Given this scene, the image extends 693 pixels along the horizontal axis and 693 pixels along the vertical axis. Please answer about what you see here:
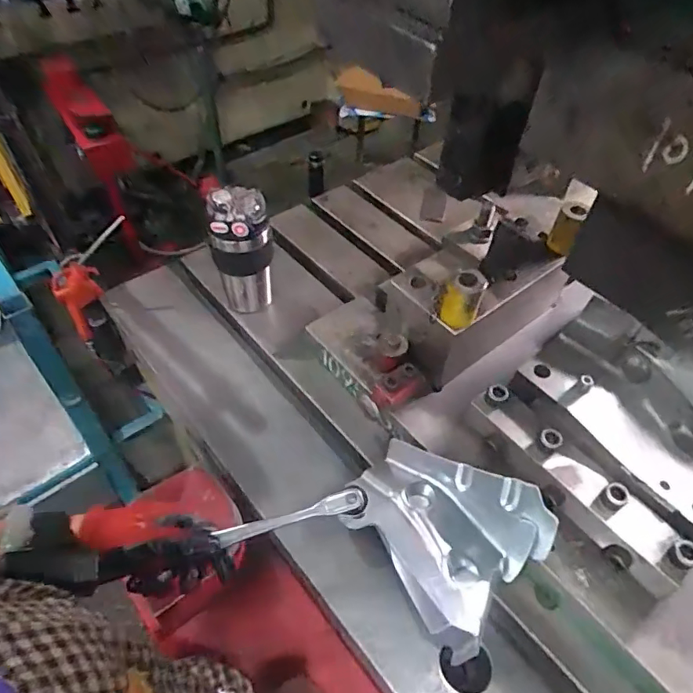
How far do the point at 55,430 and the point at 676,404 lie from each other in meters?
1.007

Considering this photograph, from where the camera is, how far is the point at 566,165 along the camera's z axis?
0.366m

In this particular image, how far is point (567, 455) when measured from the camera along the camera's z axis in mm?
539

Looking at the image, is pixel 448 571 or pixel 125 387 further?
pixel 125 387

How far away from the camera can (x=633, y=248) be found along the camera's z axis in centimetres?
38.5

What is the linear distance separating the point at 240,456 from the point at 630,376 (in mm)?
465

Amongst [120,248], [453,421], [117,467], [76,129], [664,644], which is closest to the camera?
[664,644]

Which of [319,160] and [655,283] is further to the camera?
[319,160]

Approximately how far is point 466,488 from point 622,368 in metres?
0.224

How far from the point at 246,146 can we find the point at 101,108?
0.563 meters

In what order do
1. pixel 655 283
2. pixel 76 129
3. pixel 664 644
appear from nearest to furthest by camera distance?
pixel 655 283 → pixel 664 644 → pixel 76 129

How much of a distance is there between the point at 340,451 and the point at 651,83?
0.465 metres

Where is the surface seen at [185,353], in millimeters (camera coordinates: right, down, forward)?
(-222, 9, 703)

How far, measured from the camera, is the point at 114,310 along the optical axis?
734 mm

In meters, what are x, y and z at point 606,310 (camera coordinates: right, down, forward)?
(0.304, -0.042, 0.598)

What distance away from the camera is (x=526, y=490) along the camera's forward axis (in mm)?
495

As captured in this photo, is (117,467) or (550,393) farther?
(117,467)

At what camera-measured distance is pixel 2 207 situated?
67.9cm

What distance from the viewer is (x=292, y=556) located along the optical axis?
540mm

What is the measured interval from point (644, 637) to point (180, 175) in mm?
1904

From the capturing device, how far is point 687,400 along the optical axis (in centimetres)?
57.0

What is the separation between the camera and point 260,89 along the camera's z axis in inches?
70.47

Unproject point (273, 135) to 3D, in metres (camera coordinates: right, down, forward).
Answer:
(-0.278, -0.810, 1.958)
